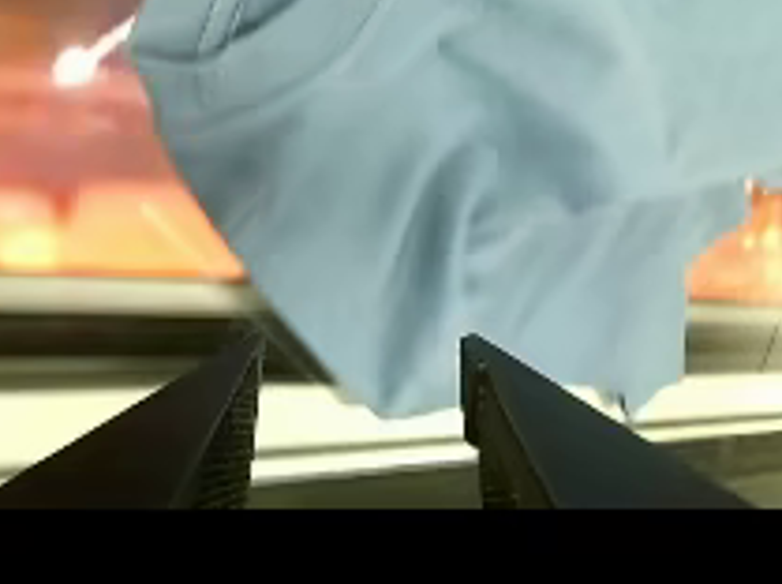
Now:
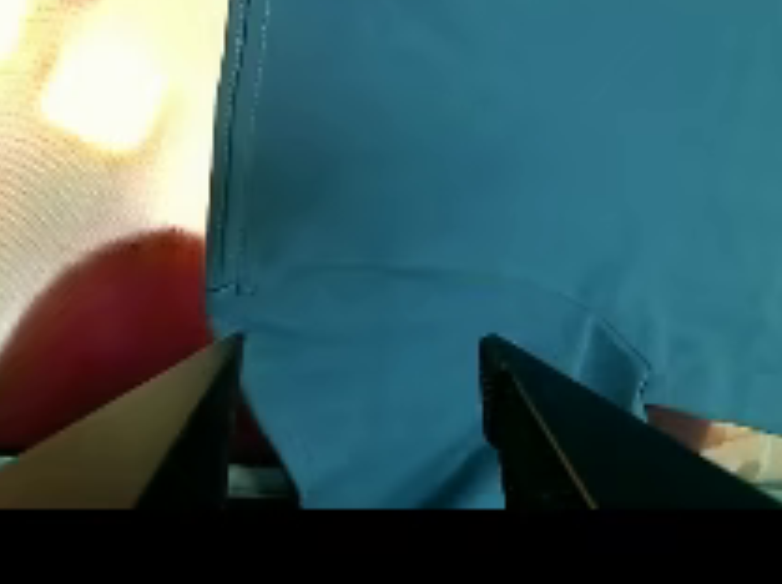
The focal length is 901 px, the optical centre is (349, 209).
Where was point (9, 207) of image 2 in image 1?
out of view
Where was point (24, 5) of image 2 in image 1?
out of view
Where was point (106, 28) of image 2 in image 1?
out of view
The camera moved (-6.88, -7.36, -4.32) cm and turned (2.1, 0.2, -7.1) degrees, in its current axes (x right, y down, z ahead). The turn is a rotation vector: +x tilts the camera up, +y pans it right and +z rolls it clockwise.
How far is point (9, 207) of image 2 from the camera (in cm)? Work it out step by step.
In image 1: out of view, so can't triangulate
Estimated depth ~ 24.4 cm
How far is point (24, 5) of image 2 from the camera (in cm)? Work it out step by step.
In image 1: out of view, so can't triangulate
Estimated depth ~ 22.7 cm
